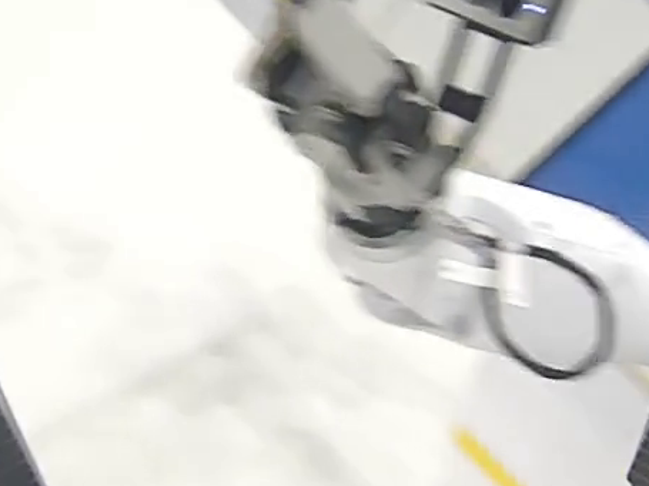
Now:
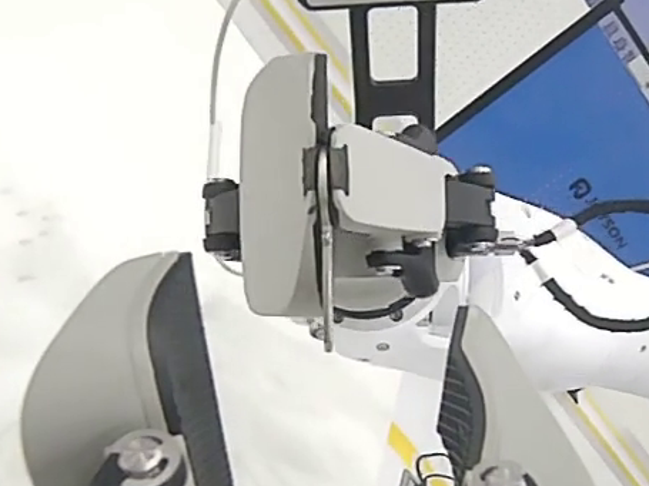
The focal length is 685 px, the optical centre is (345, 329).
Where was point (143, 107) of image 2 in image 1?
[193, 155]
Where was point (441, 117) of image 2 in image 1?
[532, 155]
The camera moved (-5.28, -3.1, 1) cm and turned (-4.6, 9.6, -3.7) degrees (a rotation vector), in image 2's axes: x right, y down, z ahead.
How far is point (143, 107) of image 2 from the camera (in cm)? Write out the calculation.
Same point in image 1: (193, 155)
Lens distortion: small
Without the rotation = (193, 155) rotated by (4.6, -9.6, 3.7) degrees = (76, 70)
Parallax in x = 76 - 143 = -67 px
Pixels from centre = 76 - 345 = -269 px
Depth = (focal length * move right - pixels from centre * move ahead) / parallax = (685 * (-5.28) - (-269) * 1) / (-67) = (-3616.8 - (-269)) / (-67) = -3347.8 / (-67) = 50.0 cm
